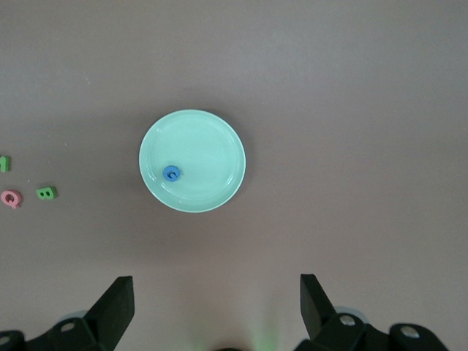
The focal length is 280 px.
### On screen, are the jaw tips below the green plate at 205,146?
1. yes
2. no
1

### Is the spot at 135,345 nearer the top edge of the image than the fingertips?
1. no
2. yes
1

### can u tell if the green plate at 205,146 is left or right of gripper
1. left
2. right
1

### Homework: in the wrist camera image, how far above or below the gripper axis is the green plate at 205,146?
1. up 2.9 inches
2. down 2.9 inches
1

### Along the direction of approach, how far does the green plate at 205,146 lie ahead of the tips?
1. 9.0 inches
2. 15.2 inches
2

